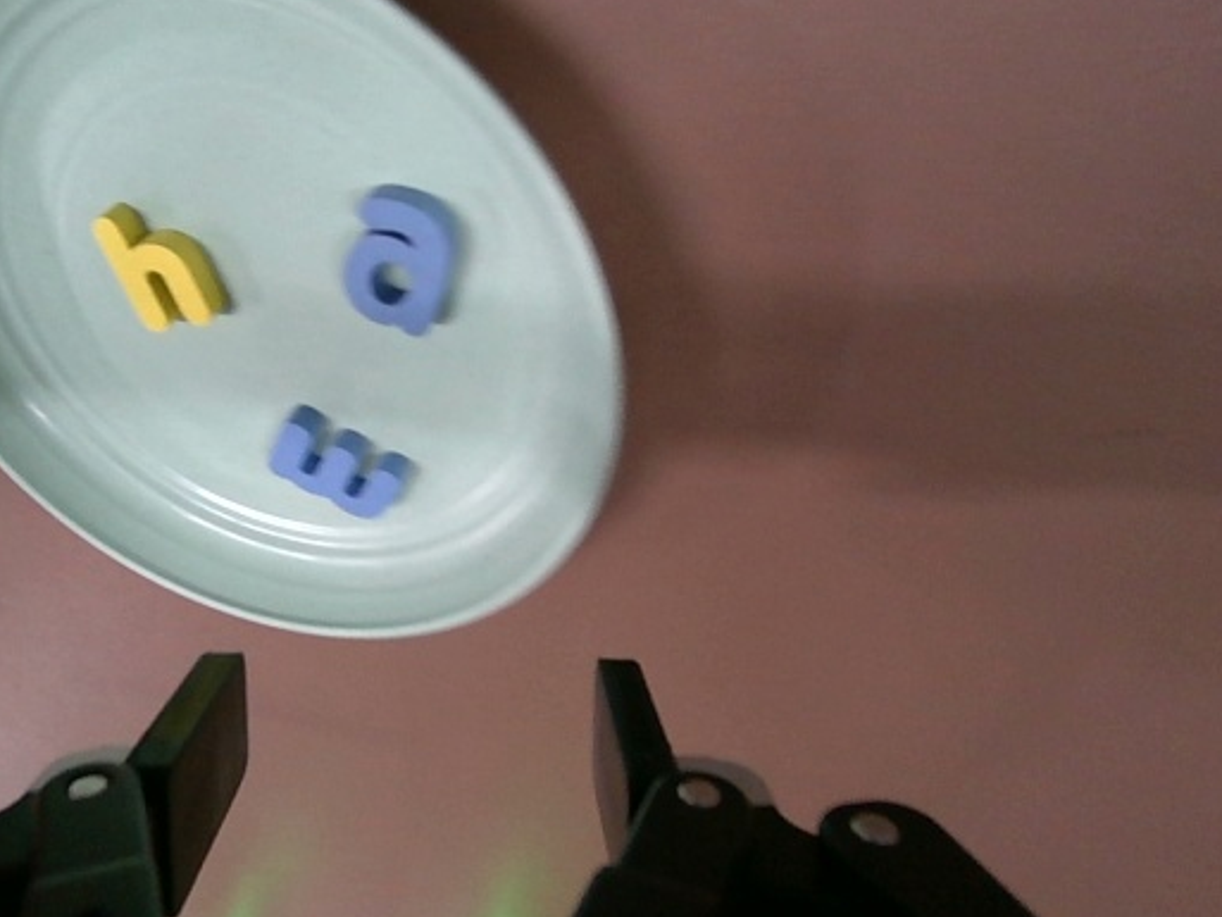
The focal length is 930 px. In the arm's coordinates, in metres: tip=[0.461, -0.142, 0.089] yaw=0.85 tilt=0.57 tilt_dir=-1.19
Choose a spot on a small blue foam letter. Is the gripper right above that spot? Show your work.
Small blue foam letter: pixel (398, 275)
Spot straight below the gripper: (529, 440)
Offset right in the image ≈ -0.033 m
Offset up in the image ≈ 0.041 m
Image right, in the arm's axes = (cos(yaw), sin(yaw)) = (cos(0.85), sin(0.85)) = (0.660, 0.751)
Image up, in the arm's axes = (-sin(yaw), cos(yaw)) = (-0.751, 0.660)
Move = offset right × image right + offset up × image up = -0.033 × (0.660, 0.751) + 0.041 × (-0.751, 0.660) = (-0.053, 0.002) m
Target = tip + move = (0.461, -0.142) + (-0.053, 0.002) = (0.408, -0.140) m
Distance to move = √((-0.053)² + 0.002²) = 0.053 m
Lined up (within 0.02 m)? 0.053 ≥ 0.02, so no
